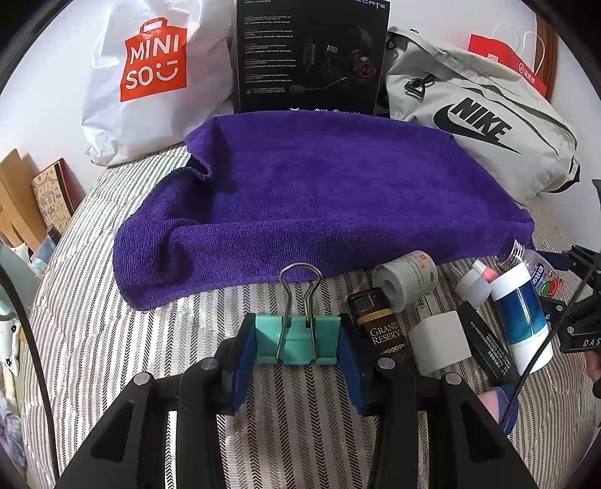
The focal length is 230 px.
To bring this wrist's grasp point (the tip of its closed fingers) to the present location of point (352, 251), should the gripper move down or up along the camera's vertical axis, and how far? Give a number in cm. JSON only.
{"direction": "up", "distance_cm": 4.0}

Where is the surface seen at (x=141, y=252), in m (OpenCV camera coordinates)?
(-0.083, -0.004, 0.102)

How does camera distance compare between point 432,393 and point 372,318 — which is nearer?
point 432,393

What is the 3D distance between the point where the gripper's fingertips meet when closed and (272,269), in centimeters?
3.3

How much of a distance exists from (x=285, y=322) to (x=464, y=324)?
0.368 ft

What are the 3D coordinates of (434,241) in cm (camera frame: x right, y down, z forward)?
(9.0, -1.3, 13.2)

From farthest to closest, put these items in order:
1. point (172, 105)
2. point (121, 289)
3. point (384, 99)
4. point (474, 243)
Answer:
point (384, 99)
point (172, 105)
point (474, 243)
point (121, 289)

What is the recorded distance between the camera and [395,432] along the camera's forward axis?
44mm

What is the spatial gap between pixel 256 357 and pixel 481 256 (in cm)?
19.8

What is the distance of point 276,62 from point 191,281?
29.9cm

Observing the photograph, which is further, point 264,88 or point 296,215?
point 264,88

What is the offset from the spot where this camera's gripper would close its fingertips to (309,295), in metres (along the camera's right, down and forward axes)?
(0.007, -0.014, 0.003)

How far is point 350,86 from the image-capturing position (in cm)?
26.3

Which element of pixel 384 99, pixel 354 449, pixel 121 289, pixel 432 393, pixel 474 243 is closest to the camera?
pixel 432 393

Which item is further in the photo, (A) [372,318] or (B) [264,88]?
(B) [264,88]

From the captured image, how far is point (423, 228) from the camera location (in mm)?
124

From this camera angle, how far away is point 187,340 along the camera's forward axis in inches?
4.57

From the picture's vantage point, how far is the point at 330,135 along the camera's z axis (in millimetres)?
254

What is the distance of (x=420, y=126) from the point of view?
10.03 inches

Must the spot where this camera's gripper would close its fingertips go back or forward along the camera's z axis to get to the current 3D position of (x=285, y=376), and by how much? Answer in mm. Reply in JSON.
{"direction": "back", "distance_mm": 23}

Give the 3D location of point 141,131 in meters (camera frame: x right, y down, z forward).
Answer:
(-0.196, -0.163, 0.208)

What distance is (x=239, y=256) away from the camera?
125 mm

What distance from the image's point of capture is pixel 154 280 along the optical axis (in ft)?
0.372

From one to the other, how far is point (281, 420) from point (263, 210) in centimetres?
14.2

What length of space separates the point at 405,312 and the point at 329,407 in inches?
2.85

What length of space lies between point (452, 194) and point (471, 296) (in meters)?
0.141

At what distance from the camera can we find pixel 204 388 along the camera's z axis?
61 mm
